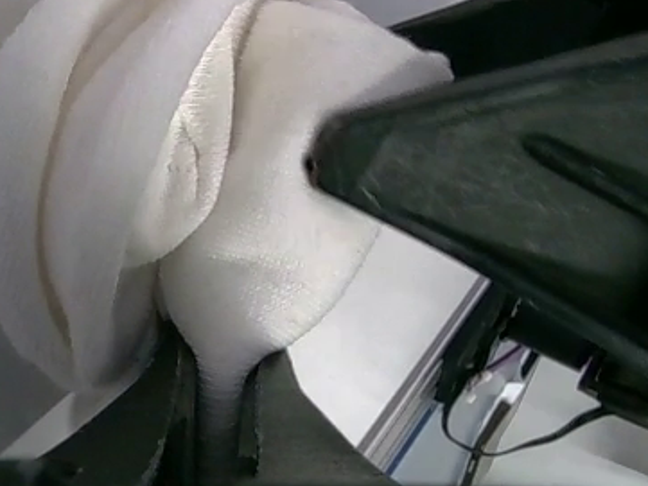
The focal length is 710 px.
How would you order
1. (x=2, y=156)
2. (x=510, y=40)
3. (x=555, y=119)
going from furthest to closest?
(x=510, y=40)
(x=555, y=119)
(x=2, y=156)

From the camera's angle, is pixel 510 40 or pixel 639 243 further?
pixel 510 40

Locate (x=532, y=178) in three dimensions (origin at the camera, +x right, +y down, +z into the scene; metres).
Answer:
(0.034, -0.011, 0.121)

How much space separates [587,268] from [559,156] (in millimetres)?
24

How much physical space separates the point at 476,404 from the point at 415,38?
1.839ft

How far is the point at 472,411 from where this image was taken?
2.151 ft

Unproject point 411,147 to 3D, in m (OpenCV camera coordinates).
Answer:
(0.014, -0.015, 0.116)

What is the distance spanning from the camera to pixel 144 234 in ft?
0.372

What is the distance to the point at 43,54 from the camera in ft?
0.309

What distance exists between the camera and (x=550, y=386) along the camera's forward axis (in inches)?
34.23

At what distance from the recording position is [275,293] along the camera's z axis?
0.125 meters

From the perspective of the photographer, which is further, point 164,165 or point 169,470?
point 164,165

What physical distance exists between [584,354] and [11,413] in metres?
0.428

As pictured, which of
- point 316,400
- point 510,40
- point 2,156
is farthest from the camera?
point 316,400

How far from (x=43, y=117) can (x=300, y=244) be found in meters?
0.049

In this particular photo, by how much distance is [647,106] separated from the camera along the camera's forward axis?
0.385ft

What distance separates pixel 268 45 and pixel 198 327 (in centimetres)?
5.1

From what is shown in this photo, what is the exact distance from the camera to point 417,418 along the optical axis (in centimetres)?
45.3

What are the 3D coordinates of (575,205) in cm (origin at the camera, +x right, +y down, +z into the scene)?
(4.3, -0.6, 12.4)

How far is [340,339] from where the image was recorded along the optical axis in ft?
0.869

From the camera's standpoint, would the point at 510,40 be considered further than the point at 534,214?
Yes

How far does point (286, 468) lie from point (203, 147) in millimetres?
59

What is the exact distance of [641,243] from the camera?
13.1cm
